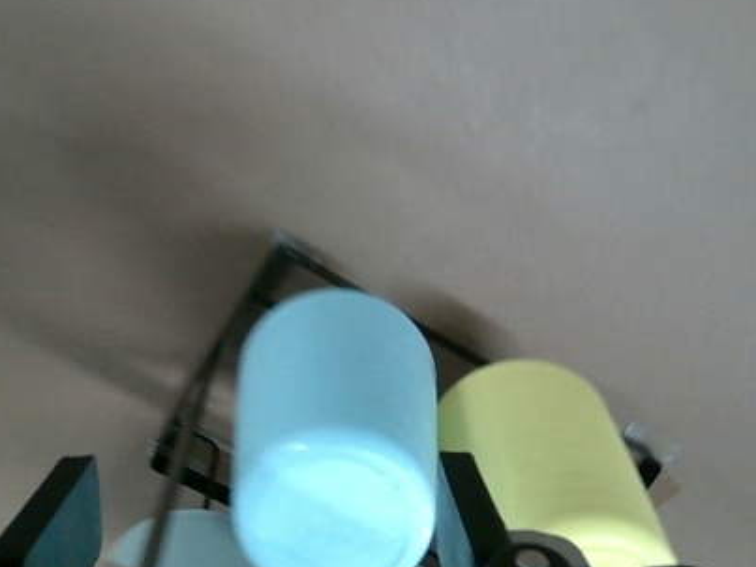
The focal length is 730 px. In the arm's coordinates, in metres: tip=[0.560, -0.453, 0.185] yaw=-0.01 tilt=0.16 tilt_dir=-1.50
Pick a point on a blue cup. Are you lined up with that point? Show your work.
Blue cup: pixel (334, 444)
Spot straight below the gripper: (283, 299)
Offset right in the picture ≈ 0.016 m
Offset up in the picture ≈ -0.015 m
Picture right, in the arm's axes = (cos(yaw), sin(yaw)) = (cos(-0.01), sin(-0.01)) = (1.000, -0.010)
Picture up, in the arm's axes = (-sin(yaw), cos(yaw)) = (0.010, 1.000)
Move = offset right × picture right + offset up × picture up = 0.016 × (1.000, -0.010) + (-0.015) × (0.010, 1.000) = (0.016, -0.015) m
Goal = tip + move = (0.560, -0.453) + (0.016, -0.015) = (0.576, -0.468) m
Length of the move = √(0.016² + (-0.015)²) = 0.022 m
Lined up (within 0.02 m)? 0.022 ≥ 0.02, so no
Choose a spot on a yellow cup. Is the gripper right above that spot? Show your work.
Yellow cup: pixel (544, 451)
Spot straight below the gripper: (283, 299)
Offset right in the picture ≈ 0.086 m
Offset up in the picture ≈ -0.039 m
Picture right, in the arm's axes = (cos(yaw), sin(yaw)) = (cos(-0.01), sin(-0.01)) = (1.000, -0.010)
Picture up, in the arm's axes = (-sin(yaw), cos(yaw)) = (0.010, 1.000)
Move = offset right × picture right + offset up × picture up = 0.086 × (1.000, -0.010) + (-0.039) × (0.010, 1.000) = (0.086, -0.040) m
Goal = tip + move = (0.560, -0.453) + (0.086, -0.040) = (0.646, -0.493) m
Length of the move = √(0.086² + (-0.040)²) = 0.095 m
Lined up (within 0.02 m)? 0.095 ≥ 0.02, so no
